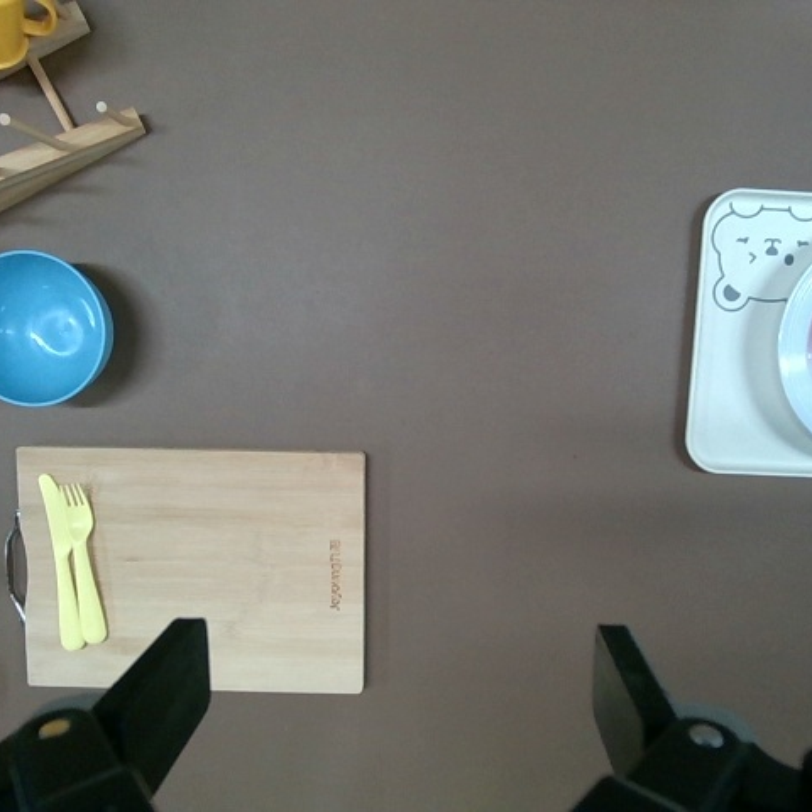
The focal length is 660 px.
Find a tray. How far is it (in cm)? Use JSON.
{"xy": [763, 235], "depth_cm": 61.3}
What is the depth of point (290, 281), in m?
0.62
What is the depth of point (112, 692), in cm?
11.8
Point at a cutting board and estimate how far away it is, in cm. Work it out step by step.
Position in the image: (241, 540)
Endpoints: (27, 567), (362, 573)
Span in the image = √((362 - 27)² + (573 - 567)²) = 335 px
Physical span ≈ 32.5 cm
Distance = focal length × physical span / span in the image = 660 × 32.5 / 335 = 64.0 cm
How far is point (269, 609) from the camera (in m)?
0.63
